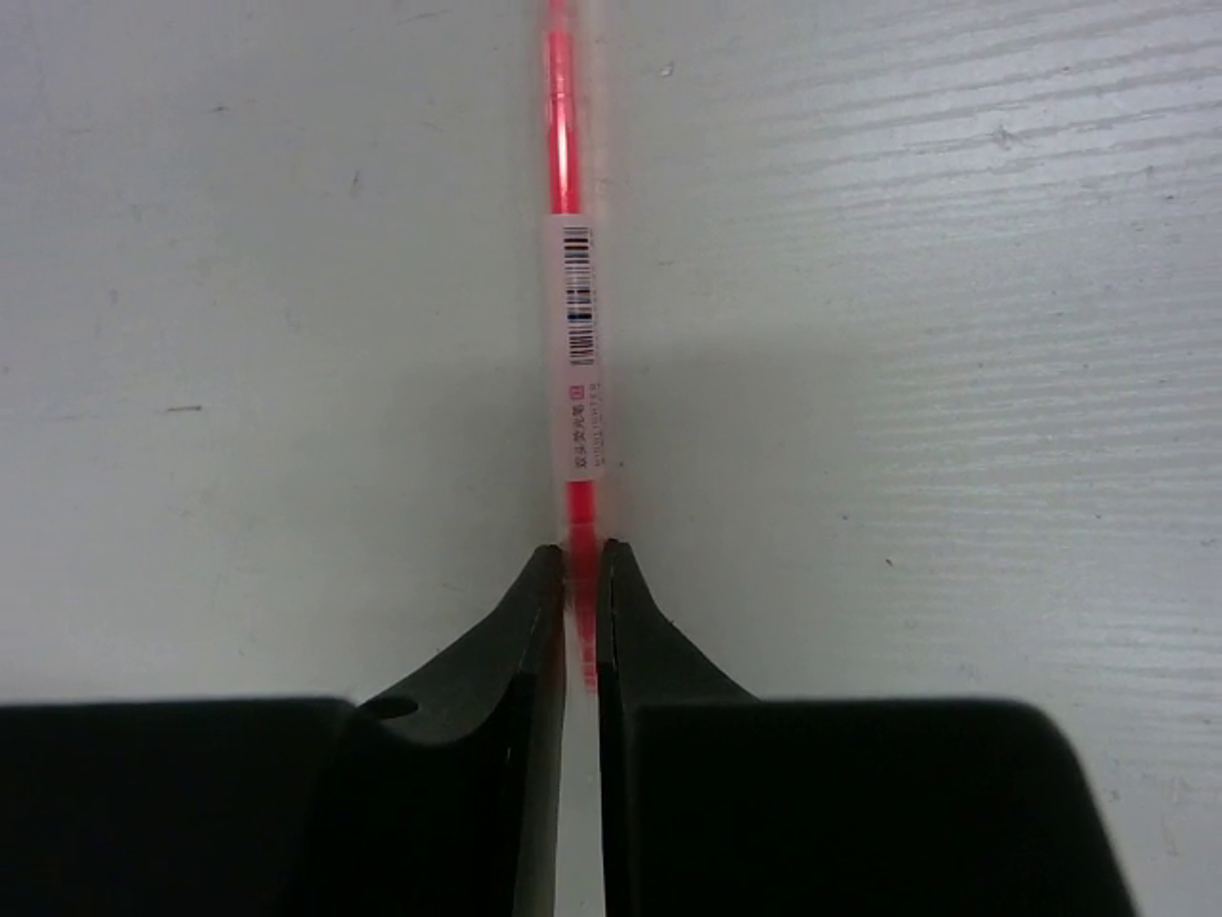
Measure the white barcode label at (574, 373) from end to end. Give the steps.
Physical span ≈ 5.0 cm
Opposite edges: (567, 214), (580, 477)
Span in the image = √((580 − 567)² + (477 − 214)²) = 263 px
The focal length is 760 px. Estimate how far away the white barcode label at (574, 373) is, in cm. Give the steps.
Distance = focal length × physical span ÷ span in the image = 760 × 5.0 ÷ 263 = 14.4 cm
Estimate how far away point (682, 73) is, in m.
0.130
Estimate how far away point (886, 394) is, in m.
0.133
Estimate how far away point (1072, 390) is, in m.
0.126
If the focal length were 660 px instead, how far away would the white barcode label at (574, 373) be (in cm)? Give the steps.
Distance = focal length × physical span ÷ span in the image = 660 × 5.0 ÷ 263 = 12.5 cm
